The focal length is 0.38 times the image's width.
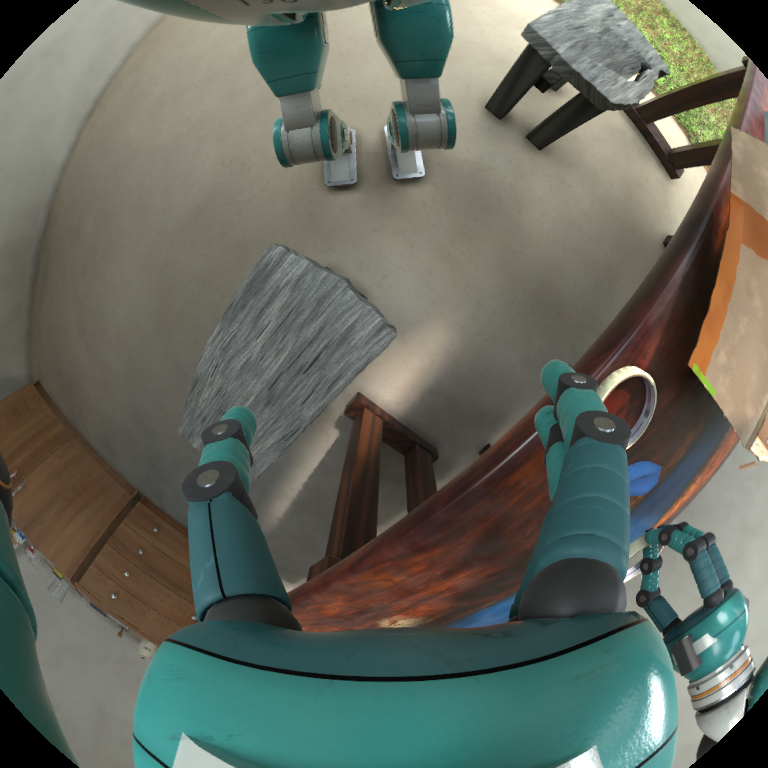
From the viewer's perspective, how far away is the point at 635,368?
7.24 inches

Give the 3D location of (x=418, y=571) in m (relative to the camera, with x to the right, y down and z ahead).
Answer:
(0.040, 0.217, 0.293)

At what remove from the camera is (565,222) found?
767 millimetres

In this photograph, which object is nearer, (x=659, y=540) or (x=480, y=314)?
(x=659, y=540)

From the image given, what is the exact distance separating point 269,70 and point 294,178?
1.825 ft

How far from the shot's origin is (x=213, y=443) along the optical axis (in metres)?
0.098

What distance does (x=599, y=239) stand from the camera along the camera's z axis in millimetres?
775

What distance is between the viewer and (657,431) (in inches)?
8.49

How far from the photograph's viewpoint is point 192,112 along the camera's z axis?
596 millimetres

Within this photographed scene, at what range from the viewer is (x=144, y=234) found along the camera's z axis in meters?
0.786

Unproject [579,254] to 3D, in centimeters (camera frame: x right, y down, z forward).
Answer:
(68.4, -45.3, 80.7)

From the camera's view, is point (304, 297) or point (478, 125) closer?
point (304, 297)

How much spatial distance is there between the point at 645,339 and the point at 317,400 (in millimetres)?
497

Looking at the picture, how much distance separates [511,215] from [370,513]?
37.21 inches

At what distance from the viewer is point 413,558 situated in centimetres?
28.1

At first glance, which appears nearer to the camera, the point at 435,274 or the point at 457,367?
the point at 435,274

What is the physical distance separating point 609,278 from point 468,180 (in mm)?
633

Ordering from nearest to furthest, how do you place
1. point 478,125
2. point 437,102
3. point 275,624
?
point 275,624
point 437,102
point 478,125

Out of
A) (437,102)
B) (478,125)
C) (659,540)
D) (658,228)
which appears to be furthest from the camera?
(658,228)

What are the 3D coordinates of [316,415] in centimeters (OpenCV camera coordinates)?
(-12.7, 5.9, 54.5)

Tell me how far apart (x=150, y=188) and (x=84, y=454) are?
160.9 centimetres

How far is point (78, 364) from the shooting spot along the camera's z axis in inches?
39.75

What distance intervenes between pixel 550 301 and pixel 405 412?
655mm
